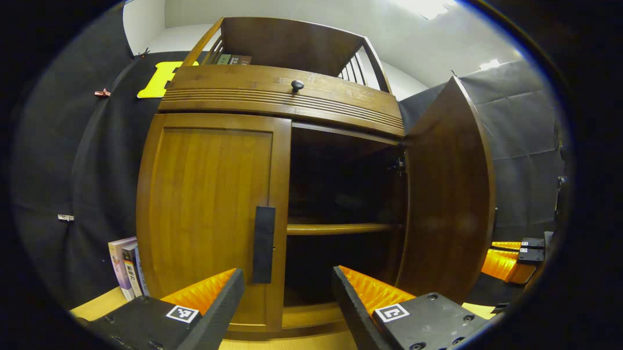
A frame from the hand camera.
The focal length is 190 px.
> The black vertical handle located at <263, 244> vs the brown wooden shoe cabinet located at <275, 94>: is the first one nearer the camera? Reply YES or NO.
YES
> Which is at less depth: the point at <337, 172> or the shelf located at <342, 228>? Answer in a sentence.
Looking at the point at <337, 172> and the shelf located at <342, 228>, the camera sits closer to the shelf located at <342, 228>.
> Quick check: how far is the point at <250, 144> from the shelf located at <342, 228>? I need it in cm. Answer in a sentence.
Measured in 3D, the distance from the point at <250, 144> to the shelf located at <342, 228> is 26.7 centimetres.
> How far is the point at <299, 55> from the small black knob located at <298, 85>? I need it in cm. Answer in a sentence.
The distance of the point at <299, 55> from the small black knob located at <298, 85> is about 53.4 centimetres.
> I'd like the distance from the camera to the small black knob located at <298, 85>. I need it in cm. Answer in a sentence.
Measured from the camera, the small black knob located at <298, 85> is 33.7 centimetres away.
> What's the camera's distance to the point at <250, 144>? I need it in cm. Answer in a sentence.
Judging by eye, the point at <250, 144> is 31.2 centimetres from the camera.
